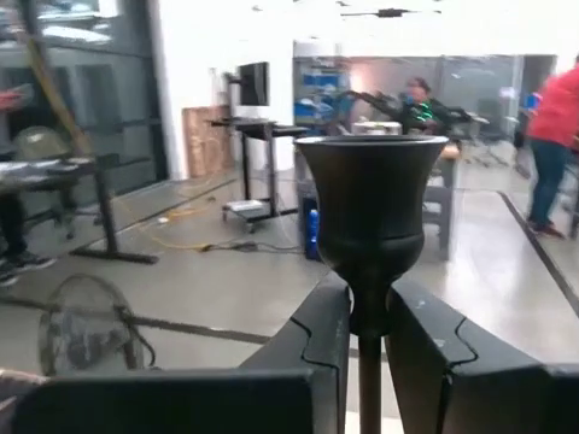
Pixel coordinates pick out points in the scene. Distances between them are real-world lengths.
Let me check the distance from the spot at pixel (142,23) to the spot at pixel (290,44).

approximately 1.80 meters

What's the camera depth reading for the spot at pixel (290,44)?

approximately 4.81 meters

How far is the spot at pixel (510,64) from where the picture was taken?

approximately 3.99 meters

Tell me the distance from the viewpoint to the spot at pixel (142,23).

approximately 4.93 meters

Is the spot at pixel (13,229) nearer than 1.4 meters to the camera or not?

no

